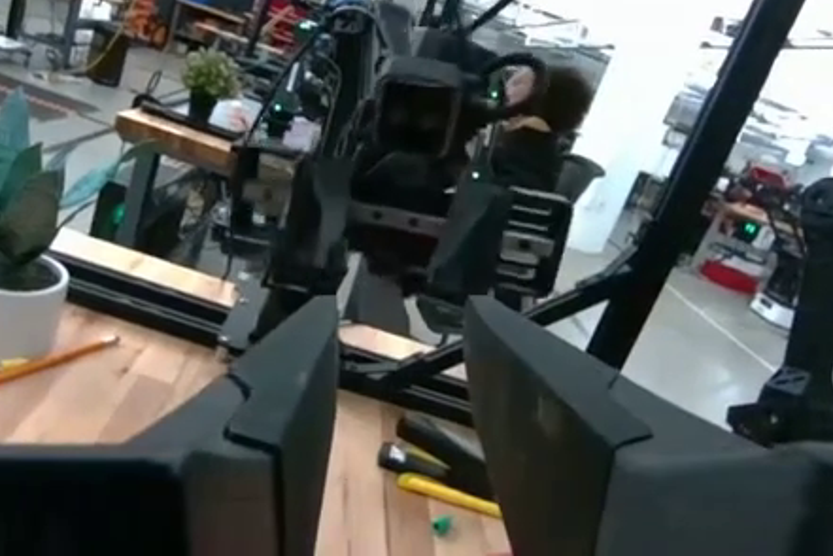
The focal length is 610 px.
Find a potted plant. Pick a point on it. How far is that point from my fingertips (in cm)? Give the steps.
Where the fingertips would meet: at (412, 327), depth: about 11.0 cm
Potted plant: at (210, 70), depth: about 194.0 cm
Ahead = object depth - fingertip depth = 194.0 - 11.0 = 183.0 cm
Right of the fingertips: about -46.9 cm
Down from the fingertips: about -49.4 cm
Distance = sqrt(ahead^2 + right^2 + down^2) = sqrt(183.0^2 + (-46.9)^2 + (-49.4)^2) = 195.3 cm
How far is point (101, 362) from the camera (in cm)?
62.4
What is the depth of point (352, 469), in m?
0.595
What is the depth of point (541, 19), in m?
4.812
